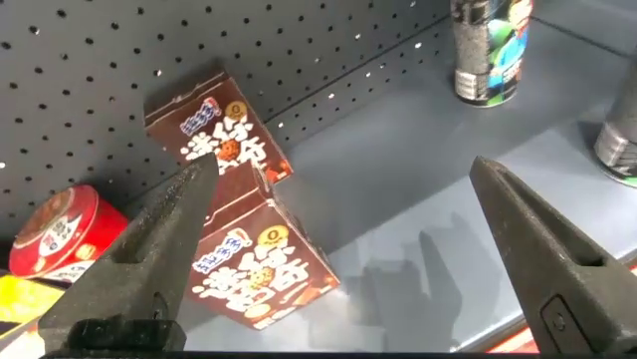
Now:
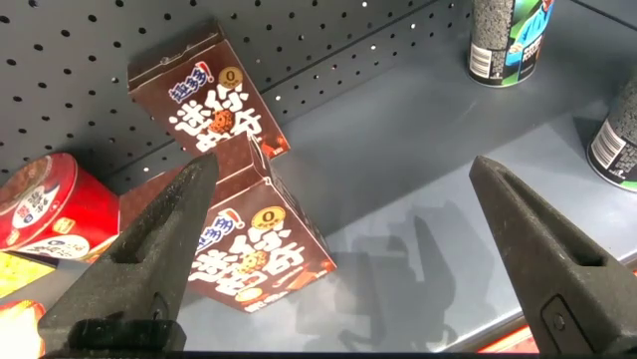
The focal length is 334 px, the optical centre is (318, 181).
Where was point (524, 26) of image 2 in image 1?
[500, 52]
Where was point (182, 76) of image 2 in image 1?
[192, 111]
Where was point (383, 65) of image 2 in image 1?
[377, 91]
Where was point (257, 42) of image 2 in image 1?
[259, 77]
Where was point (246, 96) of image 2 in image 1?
[250, 126]
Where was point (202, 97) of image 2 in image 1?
[210, 129]
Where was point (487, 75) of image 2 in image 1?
[473, 97]
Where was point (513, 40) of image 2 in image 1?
[492, 65]
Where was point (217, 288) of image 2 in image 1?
[228, 305]
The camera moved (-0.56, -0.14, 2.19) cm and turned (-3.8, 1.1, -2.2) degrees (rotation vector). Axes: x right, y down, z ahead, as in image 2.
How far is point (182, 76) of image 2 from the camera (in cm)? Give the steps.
Same point in image 1: (192, 111)
Lens distortion: small
Without the rotation = (192, 111) rotated by (3.8, -1.1, 2.2) degrees = (186, 82)
Disparity in y = 82 − 76 = 6 px, too small to triangulate
Depth ≈ 27.0 cm
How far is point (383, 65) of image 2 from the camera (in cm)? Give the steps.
Same point in image 1: (377, 91)
Lens distortion: small
Without the rotation = (377, 91) rotated by (3.8, -1.1, 2.2) degrees = (375, 69)
Disparity in x = 375 − 383 = -8 px, too small to triangulate
Depth ≈ 40.1 cm
